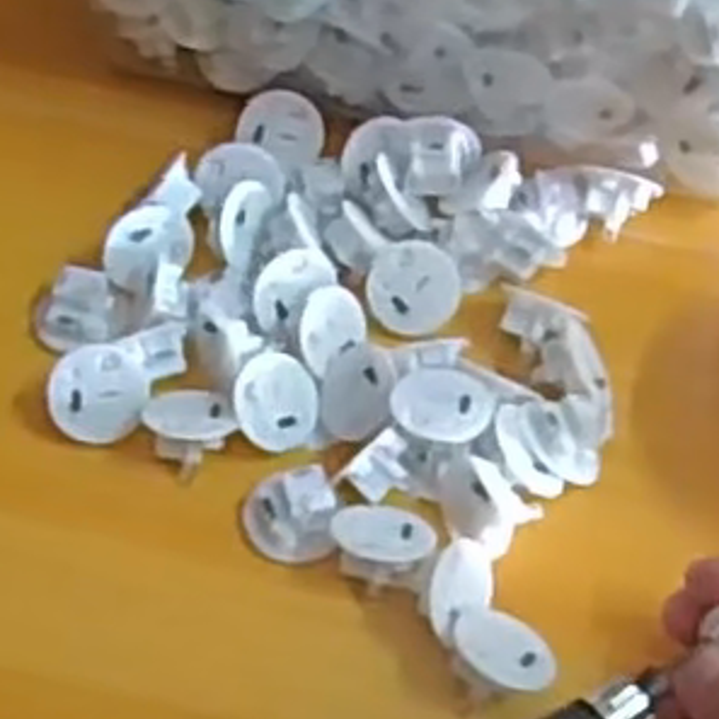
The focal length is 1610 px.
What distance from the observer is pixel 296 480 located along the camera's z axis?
52.2 cm

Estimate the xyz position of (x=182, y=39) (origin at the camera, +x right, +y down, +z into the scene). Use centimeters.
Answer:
(-6.7, -12.1, 60.3)

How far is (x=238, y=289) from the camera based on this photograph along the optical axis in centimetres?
56.6

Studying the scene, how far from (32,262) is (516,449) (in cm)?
19.2

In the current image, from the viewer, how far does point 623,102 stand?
1.853 ft

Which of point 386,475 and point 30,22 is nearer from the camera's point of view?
point 386,475

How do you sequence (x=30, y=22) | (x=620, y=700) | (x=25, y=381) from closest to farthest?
(x=620, y=700), (x=25, y=381), (x=30, y=22)

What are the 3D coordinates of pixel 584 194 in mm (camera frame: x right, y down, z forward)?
(83, -61, 588)

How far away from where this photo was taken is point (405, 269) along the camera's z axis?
565 mm

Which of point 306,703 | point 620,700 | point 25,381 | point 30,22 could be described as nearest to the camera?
point 620,700

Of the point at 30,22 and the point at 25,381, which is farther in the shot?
the point at 30,22

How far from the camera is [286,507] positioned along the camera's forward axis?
52.3 centimetres

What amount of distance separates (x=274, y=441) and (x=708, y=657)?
156mm

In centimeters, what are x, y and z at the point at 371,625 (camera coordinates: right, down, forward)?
(0.4, 8.4, 51.5)

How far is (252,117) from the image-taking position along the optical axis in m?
0.601

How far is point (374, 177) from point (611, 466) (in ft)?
0.454

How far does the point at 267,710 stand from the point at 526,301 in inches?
6.43

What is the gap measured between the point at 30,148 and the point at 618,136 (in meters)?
0.223

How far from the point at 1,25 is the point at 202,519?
228 mm

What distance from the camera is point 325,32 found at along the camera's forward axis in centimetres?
58.7

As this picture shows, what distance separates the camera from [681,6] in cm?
50.6

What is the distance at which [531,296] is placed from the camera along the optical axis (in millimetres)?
555

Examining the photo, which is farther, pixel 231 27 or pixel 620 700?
pixel 231 27
